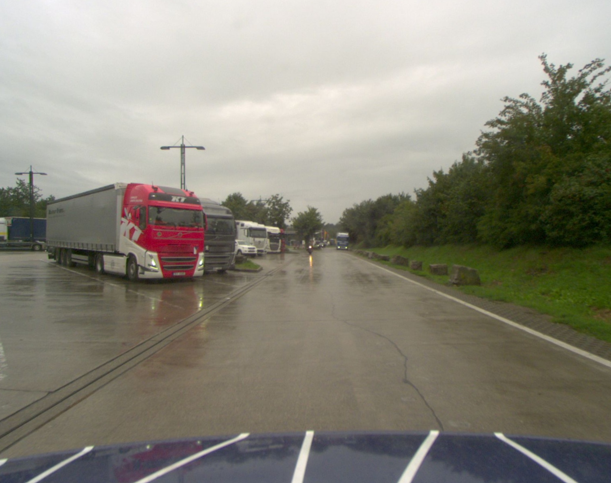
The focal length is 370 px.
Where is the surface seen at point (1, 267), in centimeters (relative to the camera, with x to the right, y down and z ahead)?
(-1684, 144, 2060)

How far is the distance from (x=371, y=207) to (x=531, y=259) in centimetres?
4789

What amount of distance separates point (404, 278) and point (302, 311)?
795 cm

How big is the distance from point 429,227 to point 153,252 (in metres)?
20.8

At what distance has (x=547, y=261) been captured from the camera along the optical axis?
42.7 ft

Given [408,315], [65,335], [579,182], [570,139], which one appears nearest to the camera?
[65,335]

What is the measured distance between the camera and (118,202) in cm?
1525

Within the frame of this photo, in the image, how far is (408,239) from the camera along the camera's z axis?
34.3 meters

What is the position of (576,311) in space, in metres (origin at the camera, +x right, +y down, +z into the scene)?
(6.21, 1.60, 8.34)

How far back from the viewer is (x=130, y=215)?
14.5m

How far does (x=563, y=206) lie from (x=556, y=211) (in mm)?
374

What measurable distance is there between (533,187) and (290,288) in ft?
31.1

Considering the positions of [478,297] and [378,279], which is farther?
[378,279]

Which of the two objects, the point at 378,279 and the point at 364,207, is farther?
the point at 364,207

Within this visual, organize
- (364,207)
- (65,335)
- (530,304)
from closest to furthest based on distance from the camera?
(65,335)
(530,304)
(364,207)

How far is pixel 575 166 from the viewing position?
42.2 feet

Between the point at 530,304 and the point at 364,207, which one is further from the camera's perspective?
the point at 364,207

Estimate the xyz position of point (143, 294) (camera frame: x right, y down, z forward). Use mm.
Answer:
(-5986, 1949, 13641)

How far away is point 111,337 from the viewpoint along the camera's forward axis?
677 centimetres

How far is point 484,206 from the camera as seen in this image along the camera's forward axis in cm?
1944

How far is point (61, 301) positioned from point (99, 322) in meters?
3.38

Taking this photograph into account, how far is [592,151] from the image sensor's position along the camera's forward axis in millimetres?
14287

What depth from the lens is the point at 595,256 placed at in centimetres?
1104
